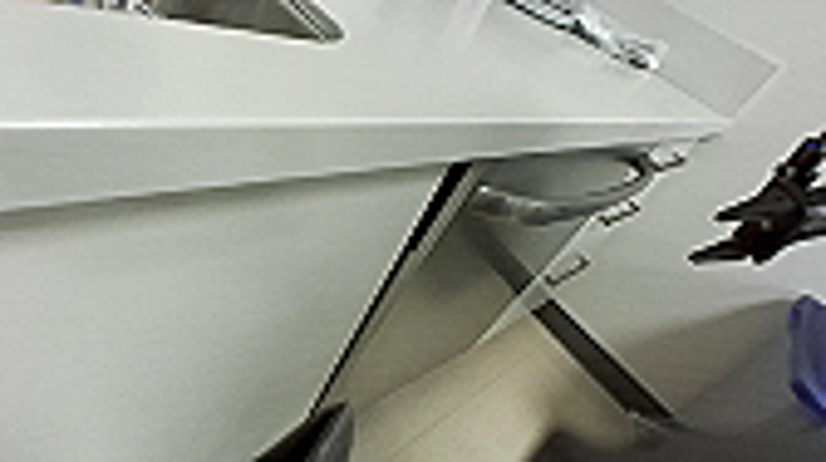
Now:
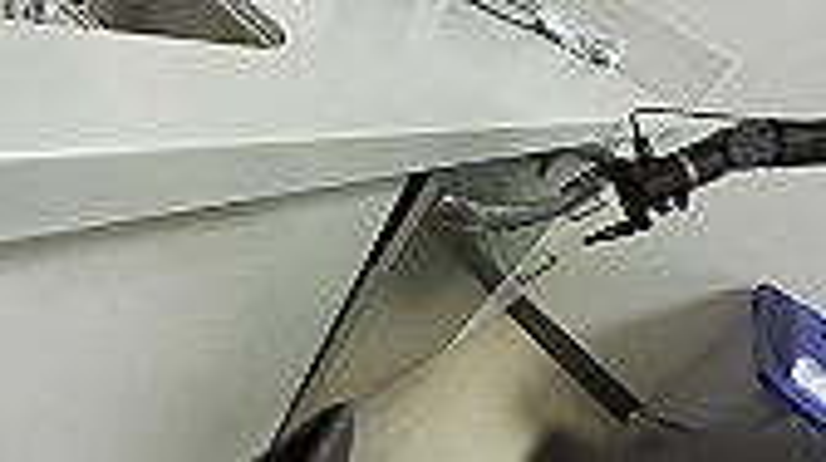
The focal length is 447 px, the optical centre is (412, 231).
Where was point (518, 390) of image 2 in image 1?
[543, 393]
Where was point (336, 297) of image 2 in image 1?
[371, 287]
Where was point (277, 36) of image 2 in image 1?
[332, 33]
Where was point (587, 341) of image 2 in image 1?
[615, 347]
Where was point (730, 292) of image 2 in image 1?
[768, 302]
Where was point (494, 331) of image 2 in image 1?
[521, 333]
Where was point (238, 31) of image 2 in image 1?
[294, 27]
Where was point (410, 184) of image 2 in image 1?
[449, 175]
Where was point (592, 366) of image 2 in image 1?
[617, 371]
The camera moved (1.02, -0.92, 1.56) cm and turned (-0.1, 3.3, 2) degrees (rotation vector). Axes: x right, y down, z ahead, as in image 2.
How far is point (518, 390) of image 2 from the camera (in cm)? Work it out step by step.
Same point in image 1: (543, 393)
Lens distortion: small
Corrected for the turn = (543, 393) rotated by (0.1, -3.3, -2) degrees = (521, 385)
Disparity in y = 385 − 390 = -5 px, too small to triangulate
Depth by eye ≈ 140.3 cm
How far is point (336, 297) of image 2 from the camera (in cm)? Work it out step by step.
Same point in image 1: (371, 287)
Lens distortion: small
Corrected for the turn = (371, 287) rotated by (0.1, -3.3, -2) degrees = (347, 288)
Disparity in x = 347 − 336 = 11 px
Pixels from centre = 347 − 412 = -65 px
Depth = (focal length × move right − pixels from centre × move ahead) / disparity = (447 × 1.02 − (-65) × 1.56) / 11 = (455.94 − (-101.4)) / 11 = 557.34 / 11 = 50.7 cm
